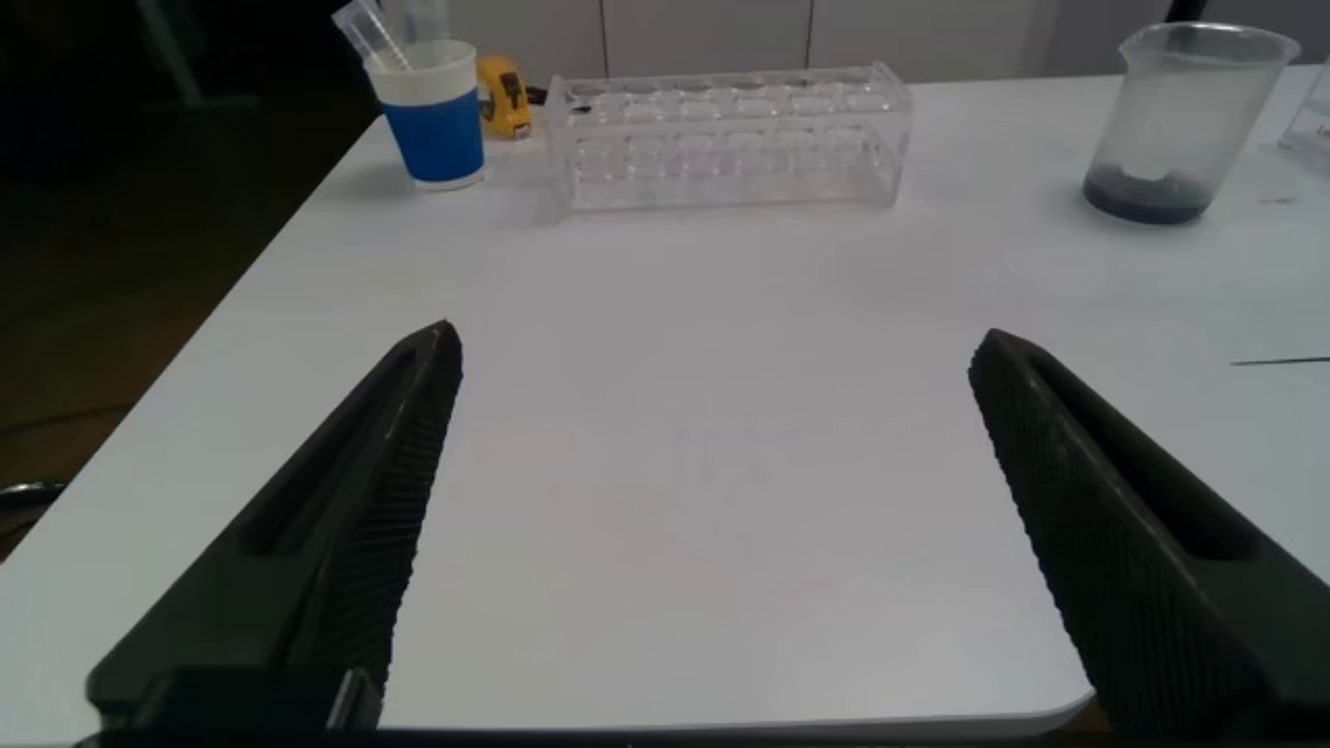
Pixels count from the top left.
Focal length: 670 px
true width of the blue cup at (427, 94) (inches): 2.5
